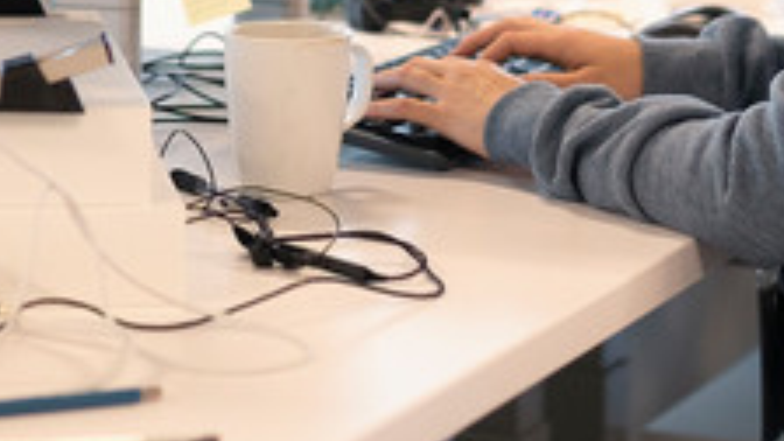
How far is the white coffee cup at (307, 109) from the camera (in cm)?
177.8
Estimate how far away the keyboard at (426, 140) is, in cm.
188.0
